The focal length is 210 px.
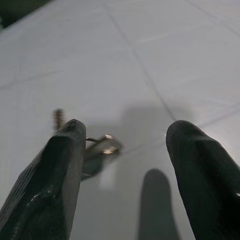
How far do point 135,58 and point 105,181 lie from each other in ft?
0.404

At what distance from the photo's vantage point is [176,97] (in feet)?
0.515

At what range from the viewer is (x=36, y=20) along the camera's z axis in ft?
0.866

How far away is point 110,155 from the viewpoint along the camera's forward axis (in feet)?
0.421

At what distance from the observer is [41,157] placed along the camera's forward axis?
0.067 metres

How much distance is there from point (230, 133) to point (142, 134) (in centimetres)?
5.6

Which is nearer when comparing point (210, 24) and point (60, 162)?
point (60, 162)

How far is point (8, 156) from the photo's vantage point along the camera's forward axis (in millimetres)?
131

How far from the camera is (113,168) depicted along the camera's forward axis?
0.402ft

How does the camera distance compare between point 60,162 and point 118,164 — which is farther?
point 118,164

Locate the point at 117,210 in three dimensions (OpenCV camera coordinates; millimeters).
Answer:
(-1, 47, 106)

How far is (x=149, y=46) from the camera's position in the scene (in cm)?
20.6

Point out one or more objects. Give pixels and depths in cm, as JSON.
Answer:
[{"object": "keys", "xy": [100, 145], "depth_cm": 12.0}]

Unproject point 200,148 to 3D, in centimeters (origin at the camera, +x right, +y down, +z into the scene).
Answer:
(2.8, 1.0, 7.2)

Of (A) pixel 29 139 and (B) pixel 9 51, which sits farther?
(B) pixel 9 51

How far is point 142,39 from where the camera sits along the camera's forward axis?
0.216 meters

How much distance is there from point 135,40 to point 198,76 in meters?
0.082

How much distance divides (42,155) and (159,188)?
70mm
